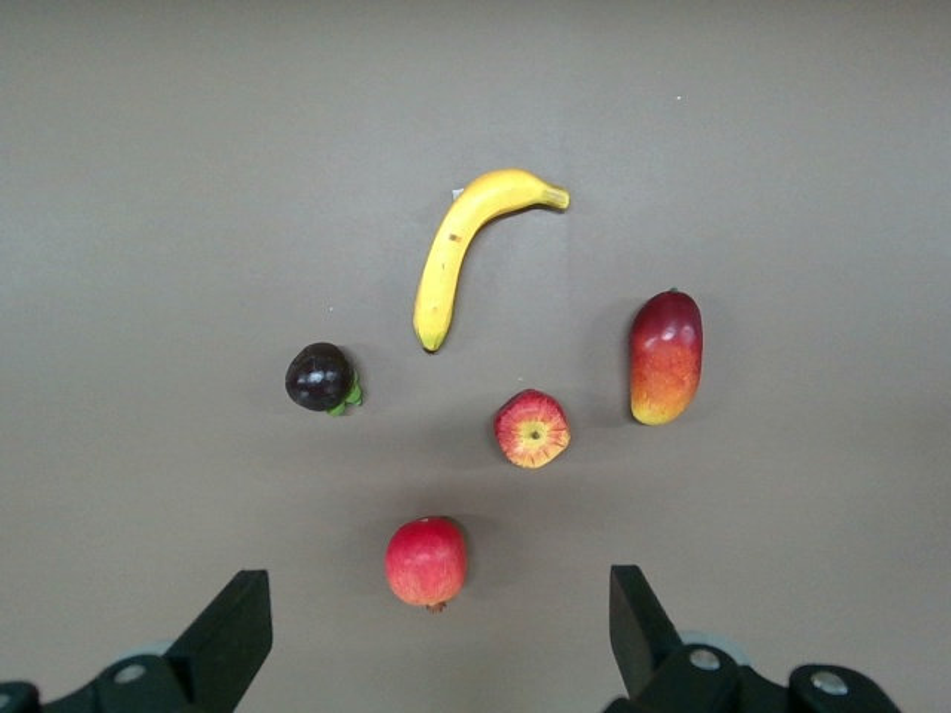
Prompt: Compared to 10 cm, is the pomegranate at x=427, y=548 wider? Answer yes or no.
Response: no

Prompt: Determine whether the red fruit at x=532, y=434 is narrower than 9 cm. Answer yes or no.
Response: yes

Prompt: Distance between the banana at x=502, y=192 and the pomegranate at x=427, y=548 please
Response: 32.2 cm

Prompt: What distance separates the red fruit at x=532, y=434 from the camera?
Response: 49.7 cm

